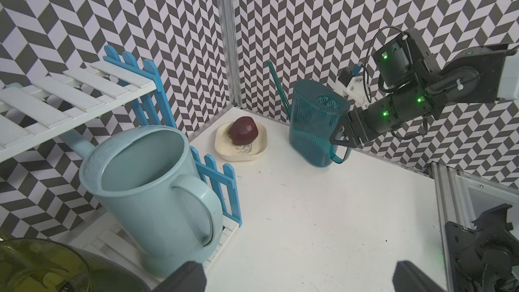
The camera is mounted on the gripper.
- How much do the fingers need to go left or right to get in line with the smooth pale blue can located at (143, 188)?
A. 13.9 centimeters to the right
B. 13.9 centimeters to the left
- B
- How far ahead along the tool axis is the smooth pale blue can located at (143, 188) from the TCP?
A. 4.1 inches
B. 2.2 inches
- A
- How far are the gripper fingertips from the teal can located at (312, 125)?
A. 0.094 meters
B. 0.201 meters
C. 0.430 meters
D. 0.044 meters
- C
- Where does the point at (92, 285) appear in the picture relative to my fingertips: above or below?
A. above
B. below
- B
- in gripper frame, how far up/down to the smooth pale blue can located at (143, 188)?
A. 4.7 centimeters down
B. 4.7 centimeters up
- A
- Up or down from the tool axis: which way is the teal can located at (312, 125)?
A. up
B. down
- B
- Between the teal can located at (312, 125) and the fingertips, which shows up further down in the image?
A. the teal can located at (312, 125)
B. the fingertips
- B
